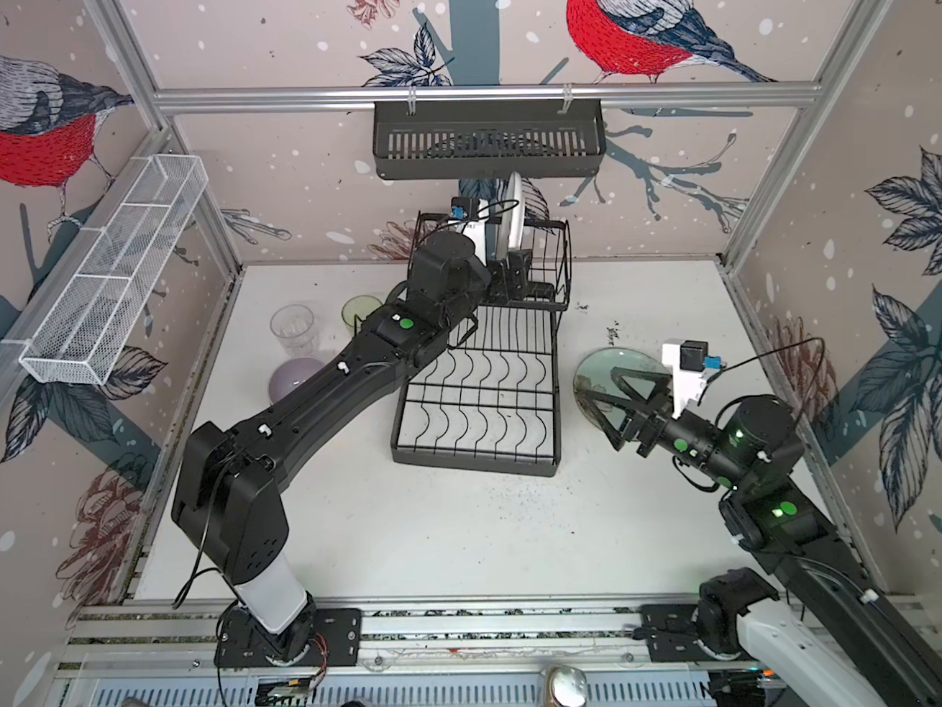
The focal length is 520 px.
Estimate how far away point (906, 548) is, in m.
0.81
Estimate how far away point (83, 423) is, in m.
0.80
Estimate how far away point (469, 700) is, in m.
0.70
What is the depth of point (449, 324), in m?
0.63
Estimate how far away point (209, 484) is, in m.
0.49
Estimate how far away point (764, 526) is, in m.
0.54
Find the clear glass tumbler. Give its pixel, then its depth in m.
(293, 326), 1.081 m
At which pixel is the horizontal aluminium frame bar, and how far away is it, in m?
(385, 94), 0.939 m
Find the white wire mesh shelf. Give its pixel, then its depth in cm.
(90, 320), 73.0 cm
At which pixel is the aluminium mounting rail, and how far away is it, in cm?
(398, 634), 76.3 cm
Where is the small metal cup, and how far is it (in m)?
(567, 698), 0.613 m
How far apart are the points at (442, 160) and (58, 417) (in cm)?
78.3
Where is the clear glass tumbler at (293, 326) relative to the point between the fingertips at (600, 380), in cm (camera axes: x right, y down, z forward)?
-53.2, -6.0, 37.5
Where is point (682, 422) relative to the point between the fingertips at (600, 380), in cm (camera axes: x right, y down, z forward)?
7.7, 4.0, -7.4
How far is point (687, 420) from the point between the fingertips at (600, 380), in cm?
11.8
